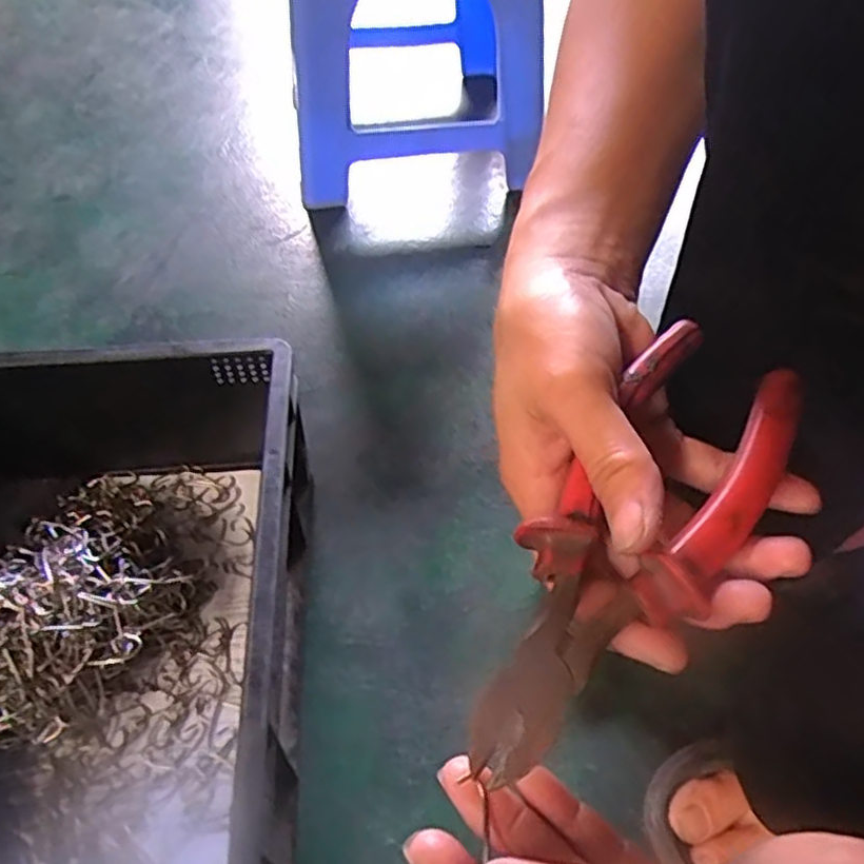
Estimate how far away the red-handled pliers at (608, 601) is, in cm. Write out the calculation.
Opposite edges: (783, 368), (493, 790)
Real size parallel to the image plane ≈ 16.1 cm
Size in the image = √((783 - 493)² + (790 - 368)²) = 512 px
Focal length ≈ 710 px
Distance from the camera = focal length × real size / size in the image = 710 × 16.1 / 512 = 22.3 cm
